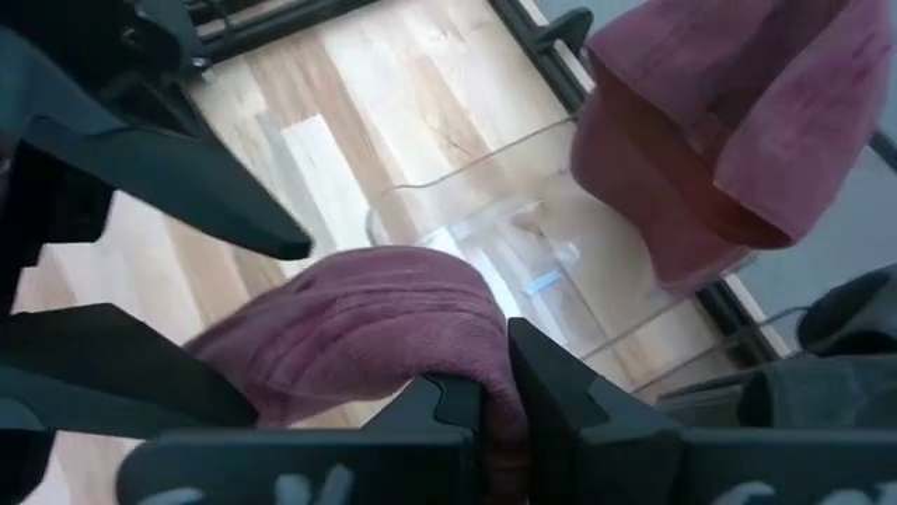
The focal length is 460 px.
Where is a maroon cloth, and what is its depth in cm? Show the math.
Position in the image: (736, 103)
Edges: (575, 143), (865, 143)
Span in pixels = 865 - 575 = 290 px
Real span: about 18.5 cm
Distance = focal length * real span / span in pixels = 460 * 18.5 / 290 = 29.3 cm
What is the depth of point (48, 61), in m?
0.075
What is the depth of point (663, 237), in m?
0.377
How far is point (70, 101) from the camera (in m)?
0.076
